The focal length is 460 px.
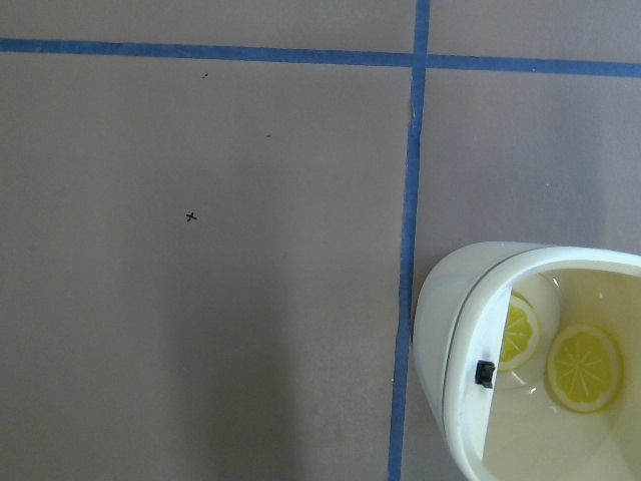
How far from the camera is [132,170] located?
0.355 m

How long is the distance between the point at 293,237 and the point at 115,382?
0.594ft

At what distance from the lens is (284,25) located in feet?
1.140

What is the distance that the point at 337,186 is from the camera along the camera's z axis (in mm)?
353

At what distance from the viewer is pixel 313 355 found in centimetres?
36.1

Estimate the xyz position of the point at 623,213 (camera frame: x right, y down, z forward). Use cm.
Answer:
(22.9, -1.9, 35.1)

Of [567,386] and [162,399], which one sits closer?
[567,386]

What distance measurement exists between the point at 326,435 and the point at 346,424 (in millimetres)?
18

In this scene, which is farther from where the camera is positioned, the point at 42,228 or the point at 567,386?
the point at 42,228

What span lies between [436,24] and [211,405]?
1.111 ft

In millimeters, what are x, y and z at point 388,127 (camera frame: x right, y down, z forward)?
(50, -84, 350)

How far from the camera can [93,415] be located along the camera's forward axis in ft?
1.201

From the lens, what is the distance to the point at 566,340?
0.344m

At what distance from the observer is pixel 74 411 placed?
366 mm

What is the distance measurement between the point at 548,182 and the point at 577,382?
146 millimetres

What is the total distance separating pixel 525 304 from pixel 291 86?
24.1 cm

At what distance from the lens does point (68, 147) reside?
0.355 m

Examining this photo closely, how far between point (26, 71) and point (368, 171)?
0.892 ft

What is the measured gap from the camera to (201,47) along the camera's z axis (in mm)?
349

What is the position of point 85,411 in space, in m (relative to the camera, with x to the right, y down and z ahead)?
(-0.187, 0.137, 0.366)
